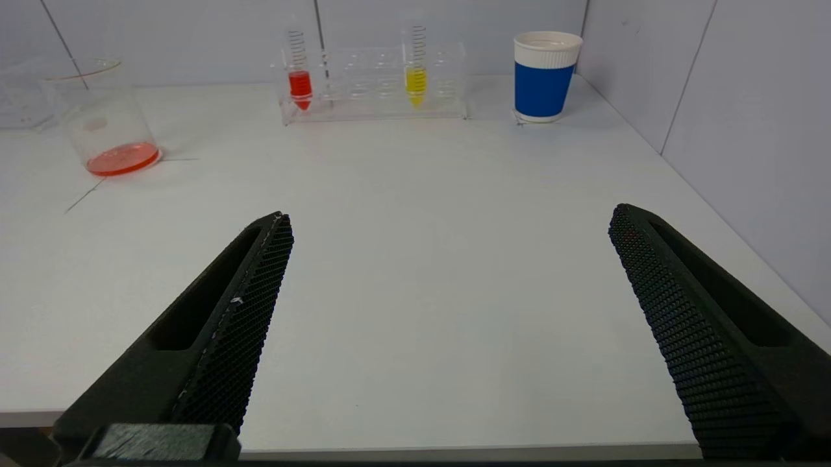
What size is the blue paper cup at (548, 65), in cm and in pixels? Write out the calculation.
Actual span ≈ 11.1 cm
Opposite edges: (548, 31), (548, 122)
Span in pixels = 122 - 31 = 91 px
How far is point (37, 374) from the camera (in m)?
0.26
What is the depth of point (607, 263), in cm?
31.9
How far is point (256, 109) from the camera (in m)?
0.59
